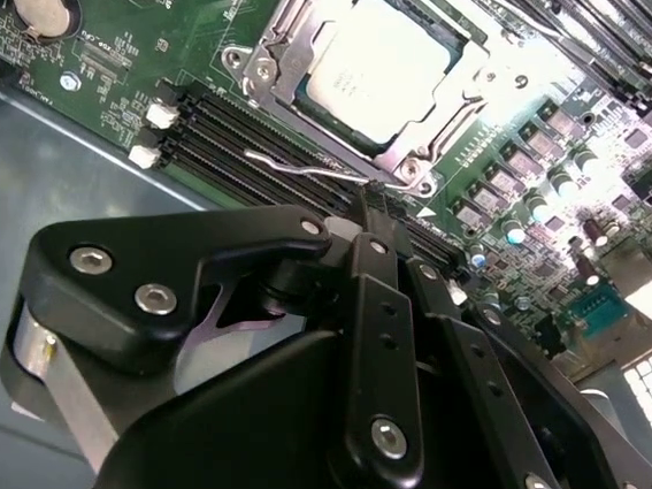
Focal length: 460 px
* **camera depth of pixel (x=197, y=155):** 0.200 m
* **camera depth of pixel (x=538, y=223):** 0.202 m
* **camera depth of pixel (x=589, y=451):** 0.083 m
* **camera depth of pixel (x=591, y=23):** 0.154 m
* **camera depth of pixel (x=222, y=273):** 0.093 m
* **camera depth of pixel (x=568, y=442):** 0.088 m
